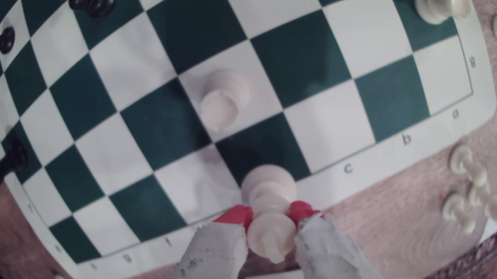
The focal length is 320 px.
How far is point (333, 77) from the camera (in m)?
0.140
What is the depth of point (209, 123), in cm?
11.4
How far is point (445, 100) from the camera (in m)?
0.145
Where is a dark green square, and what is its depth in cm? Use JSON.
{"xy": [258, 158], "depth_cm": 15.4}
